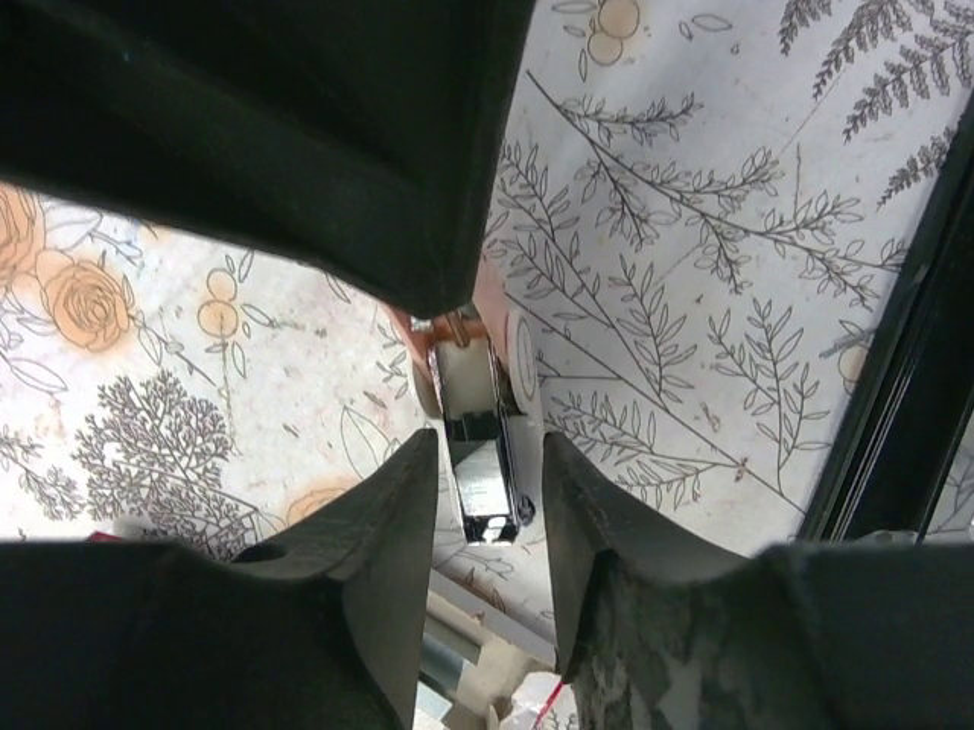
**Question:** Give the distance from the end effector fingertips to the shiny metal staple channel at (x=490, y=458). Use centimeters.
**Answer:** 0.3 cm

